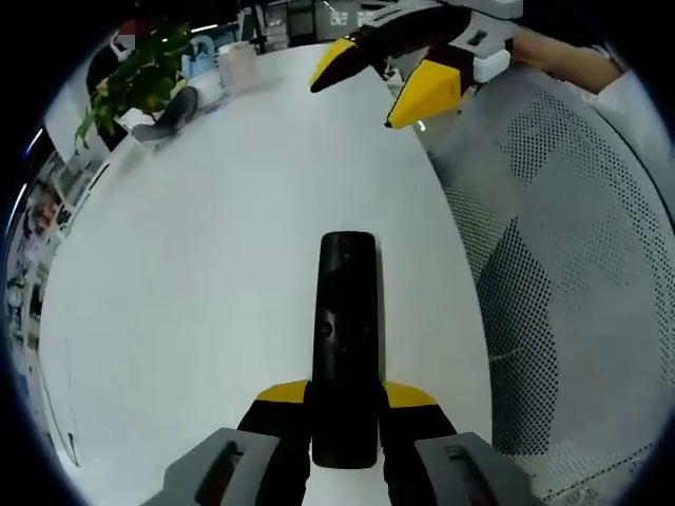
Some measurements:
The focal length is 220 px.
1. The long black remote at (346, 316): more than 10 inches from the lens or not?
no
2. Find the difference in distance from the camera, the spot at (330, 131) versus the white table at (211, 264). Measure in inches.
2.8
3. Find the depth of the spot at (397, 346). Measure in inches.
5.3
